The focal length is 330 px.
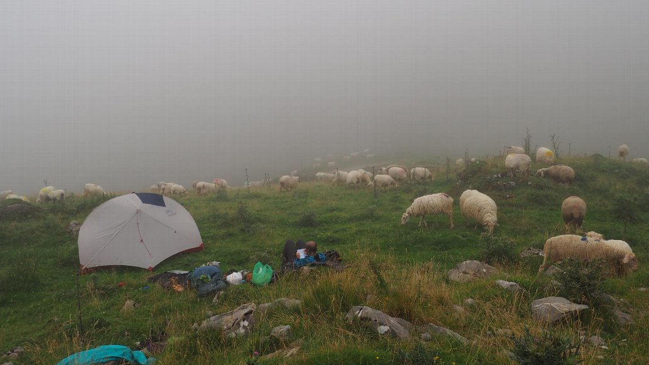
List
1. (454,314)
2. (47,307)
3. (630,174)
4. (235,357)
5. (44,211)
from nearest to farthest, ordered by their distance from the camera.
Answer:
(235,357) < (454,314) < (47,307) < (44,211) < (630,174)

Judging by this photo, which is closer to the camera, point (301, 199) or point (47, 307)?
point (47, 307)

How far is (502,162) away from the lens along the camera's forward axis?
22.0 metres

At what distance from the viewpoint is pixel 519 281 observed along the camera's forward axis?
20.3ft

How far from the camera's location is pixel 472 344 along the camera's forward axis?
4.17 meters

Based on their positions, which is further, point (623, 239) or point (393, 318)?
point (623, 239)

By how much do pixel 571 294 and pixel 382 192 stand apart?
1668 centimetres

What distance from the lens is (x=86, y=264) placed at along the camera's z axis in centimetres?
1015

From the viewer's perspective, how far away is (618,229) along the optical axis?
10971mm

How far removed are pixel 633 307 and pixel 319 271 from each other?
18.9 ft

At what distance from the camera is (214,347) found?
4.66 meters

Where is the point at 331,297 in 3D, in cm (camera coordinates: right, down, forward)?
(12, 192, 540)

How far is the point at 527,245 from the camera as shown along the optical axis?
989 cm

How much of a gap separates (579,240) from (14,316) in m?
13.0

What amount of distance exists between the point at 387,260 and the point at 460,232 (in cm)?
454

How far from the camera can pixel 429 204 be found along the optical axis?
43.2 ft

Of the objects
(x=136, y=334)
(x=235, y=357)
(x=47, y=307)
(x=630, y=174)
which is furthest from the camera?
(x=630, y=174)

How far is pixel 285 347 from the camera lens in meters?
4.39

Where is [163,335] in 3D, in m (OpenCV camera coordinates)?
(-2.89, 2.77, 5.93)

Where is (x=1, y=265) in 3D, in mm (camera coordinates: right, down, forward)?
(-8319, 2151, 8683)

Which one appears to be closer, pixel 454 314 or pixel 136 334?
pixel 454 314

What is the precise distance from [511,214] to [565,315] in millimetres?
9413

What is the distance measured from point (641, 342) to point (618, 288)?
243 centimetres
